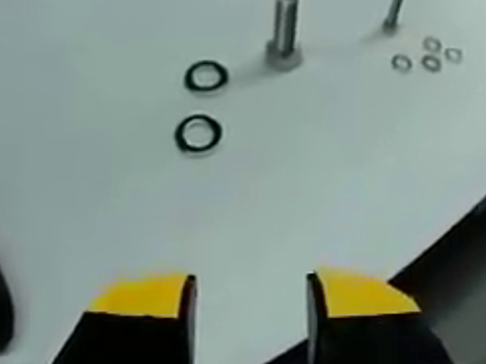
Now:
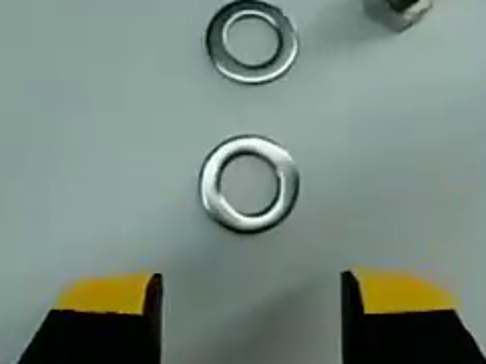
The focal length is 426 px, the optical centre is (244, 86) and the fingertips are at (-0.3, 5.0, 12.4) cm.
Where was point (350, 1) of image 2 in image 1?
[260, 55]
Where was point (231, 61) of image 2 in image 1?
[194, 88]
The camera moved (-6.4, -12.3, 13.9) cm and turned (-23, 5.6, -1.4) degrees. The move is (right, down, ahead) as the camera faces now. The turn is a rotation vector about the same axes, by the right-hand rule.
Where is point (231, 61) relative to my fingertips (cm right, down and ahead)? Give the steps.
Match in image 1: (194, 88)
Lens distortion: small
Corrected for the turn = (194, 88) rotated by (23, -5.6, 1.4) degrees = (147, -96)
Shift in y = -96 - 61 = -157 px
Pixels from centre = -96 - 86 = -182 px
Depth = (focal length · move down - pixels from centre · move ahead) / shift = (426 · (-12.3) - (-182) · 13.9) / (-157) = (-5239.8 - (-2529.8)) / (-157) = -2710 / (-157) = 17.3 cm
Right of the camera = (x - centre x) · depth / focal length = (231 - 244) · 17.3 / 426 = -0.5 cm
Down from the camera = (y - centre y) · depth / focal length = (61 - 86) · 17.3 / 426 = -1.0 cm
Offset = (right, down, depth) - fingertips = (-0.5, -1.0, 17.3) - (-0.3, 5.0, 12.4) = (-0.2, -6.0, 4.9) cm
Between the fingers? no
